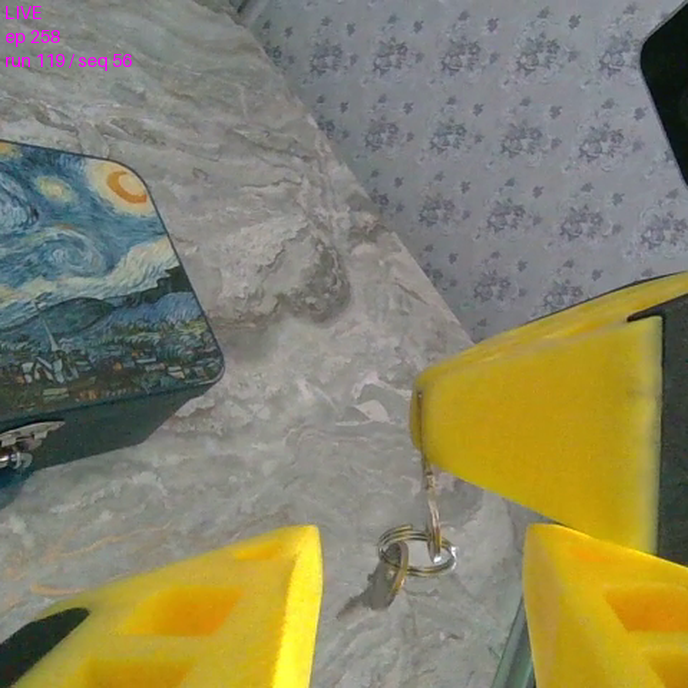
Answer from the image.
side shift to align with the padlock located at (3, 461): left: 0.157 m
